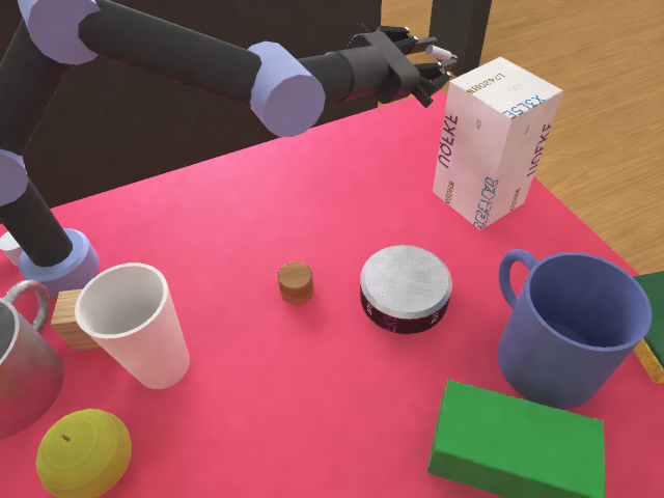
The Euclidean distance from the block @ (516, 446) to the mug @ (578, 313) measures 152 mm.
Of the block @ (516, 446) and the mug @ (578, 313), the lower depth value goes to the block.
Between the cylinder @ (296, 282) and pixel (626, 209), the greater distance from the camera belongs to pixel (626, 209).
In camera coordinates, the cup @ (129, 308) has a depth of 430 mm.
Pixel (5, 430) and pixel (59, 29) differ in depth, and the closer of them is pixel (59, 29).
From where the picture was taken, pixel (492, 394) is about 377 mm away.
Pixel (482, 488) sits 380 mm from the camera.
